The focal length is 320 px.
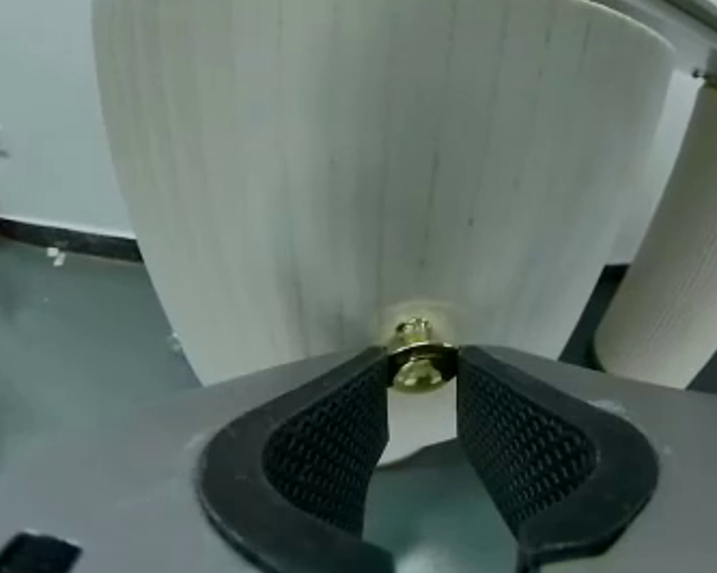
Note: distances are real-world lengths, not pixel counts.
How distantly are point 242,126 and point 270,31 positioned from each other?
0.031 metres

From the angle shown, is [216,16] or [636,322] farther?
[636,322]

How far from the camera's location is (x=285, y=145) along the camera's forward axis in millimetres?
93

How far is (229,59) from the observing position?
81 mm

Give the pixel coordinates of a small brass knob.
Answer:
(412, 345)

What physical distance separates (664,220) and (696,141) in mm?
176

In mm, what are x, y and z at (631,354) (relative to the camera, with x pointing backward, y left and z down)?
(-596, -592, 191)

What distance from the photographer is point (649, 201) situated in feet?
2.432

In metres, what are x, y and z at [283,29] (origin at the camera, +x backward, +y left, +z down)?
(-0.072, 0.024, -0.070)

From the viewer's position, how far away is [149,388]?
734mm

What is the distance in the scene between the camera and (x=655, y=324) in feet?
1.741

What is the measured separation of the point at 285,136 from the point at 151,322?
3.154ft

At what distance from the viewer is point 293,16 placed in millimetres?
70

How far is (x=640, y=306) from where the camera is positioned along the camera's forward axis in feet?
1.851

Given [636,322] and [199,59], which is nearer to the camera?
[199,59]

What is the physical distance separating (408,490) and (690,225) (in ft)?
2.257

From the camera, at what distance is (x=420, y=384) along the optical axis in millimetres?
117

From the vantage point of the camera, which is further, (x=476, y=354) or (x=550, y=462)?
(x=476, y=354)
